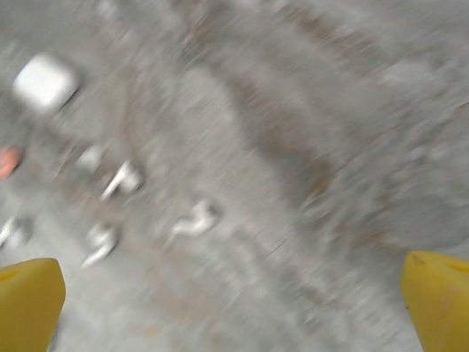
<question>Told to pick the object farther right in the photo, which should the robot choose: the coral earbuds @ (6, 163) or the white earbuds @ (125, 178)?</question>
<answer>the white earbuds</answer>
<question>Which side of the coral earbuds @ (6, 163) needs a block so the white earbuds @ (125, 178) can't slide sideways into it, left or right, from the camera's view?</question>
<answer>right</answer>
